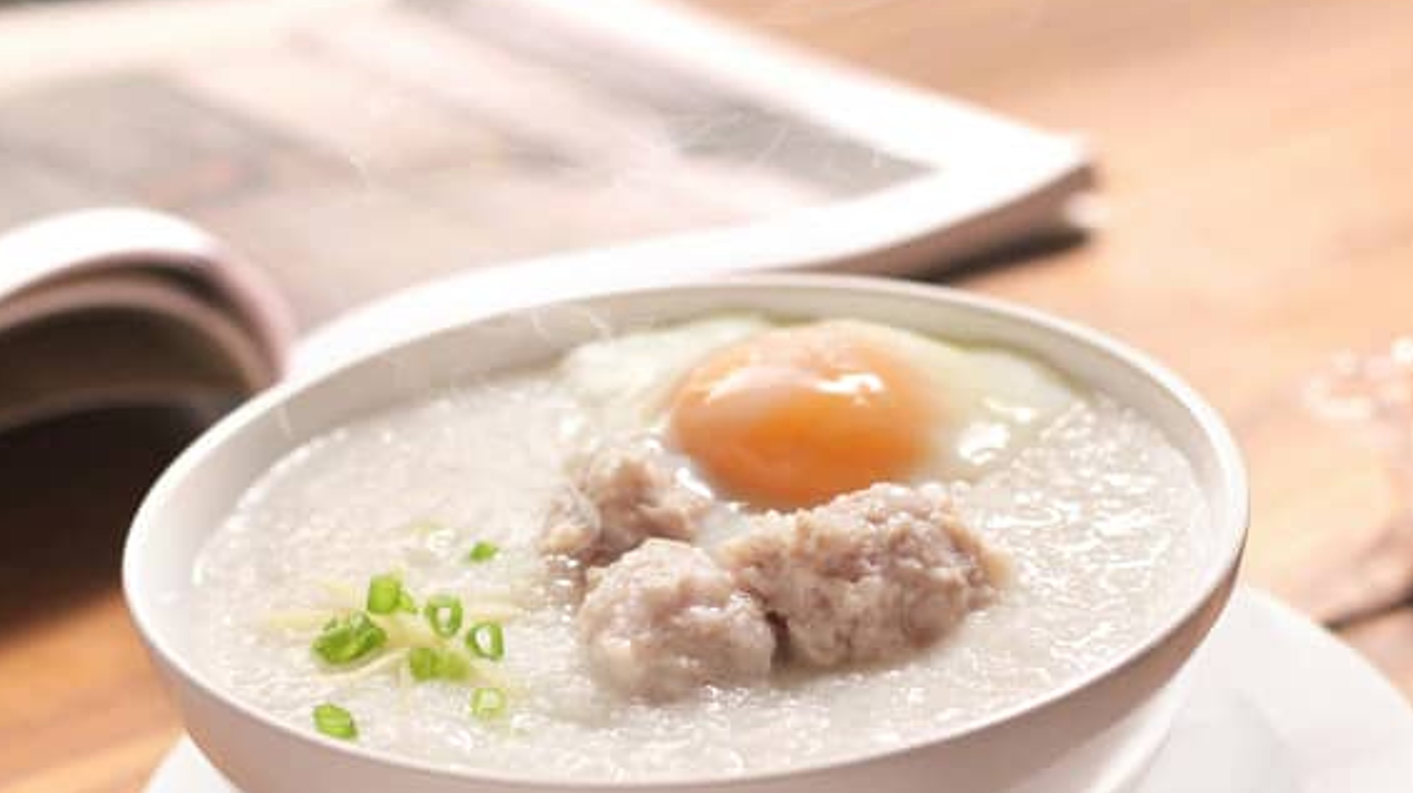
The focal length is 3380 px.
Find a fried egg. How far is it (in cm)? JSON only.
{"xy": [816, 401], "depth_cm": 50.9}
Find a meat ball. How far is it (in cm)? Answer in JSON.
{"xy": [864, 574], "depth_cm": 45.8}
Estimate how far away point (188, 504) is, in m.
0.502
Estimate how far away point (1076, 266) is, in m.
0.720
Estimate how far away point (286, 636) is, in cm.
47.9
